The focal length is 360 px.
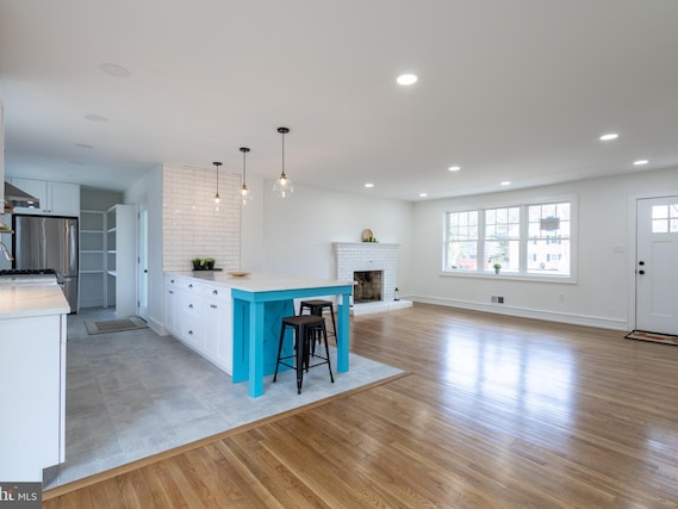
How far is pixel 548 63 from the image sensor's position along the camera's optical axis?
2.34 metres

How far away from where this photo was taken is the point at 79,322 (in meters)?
5.94

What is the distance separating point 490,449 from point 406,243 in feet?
22.2

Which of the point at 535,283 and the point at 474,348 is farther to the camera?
the point at 535,283

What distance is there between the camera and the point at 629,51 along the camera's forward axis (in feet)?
7.19

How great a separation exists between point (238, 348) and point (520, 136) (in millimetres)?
3547

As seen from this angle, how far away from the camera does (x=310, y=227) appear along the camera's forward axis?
709cm

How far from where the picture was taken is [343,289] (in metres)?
3.50

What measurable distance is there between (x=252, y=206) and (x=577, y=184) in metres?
5.50

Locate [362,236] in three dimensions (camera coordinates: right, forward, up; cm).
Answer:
(52, 792, 39)

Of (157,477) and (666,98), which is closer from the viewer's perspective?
(157,477)

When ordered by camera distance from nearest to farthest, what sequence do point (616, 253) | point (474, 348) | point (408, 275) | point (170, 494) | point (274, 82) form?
1. point (170, 494)
2. point (274, 82)
3. point (474, 348)
4. point (616, 253)
5. point (408, 275)

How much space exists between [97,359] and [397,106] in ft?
13.2

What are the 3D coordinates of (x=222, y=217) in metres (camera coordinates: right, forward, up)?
(-1.81, 5.63, 0.57)

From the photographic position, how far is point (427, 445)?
7.58 ft

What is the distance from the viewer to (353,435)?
2.42 m

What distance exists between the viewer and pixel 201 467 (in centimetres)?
206

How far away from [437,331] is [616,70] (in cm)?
390

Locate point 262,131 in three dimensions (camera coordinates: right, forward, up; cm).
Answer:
(-78, 372, 126)

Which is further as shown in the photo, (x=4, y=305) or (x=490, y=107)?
(x=490, y=107)

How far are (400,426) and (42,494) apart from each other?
80.8 inches

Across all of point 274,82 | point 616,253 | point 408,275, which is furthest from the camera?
point 408,275

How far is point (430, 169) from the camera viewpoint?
541 cm
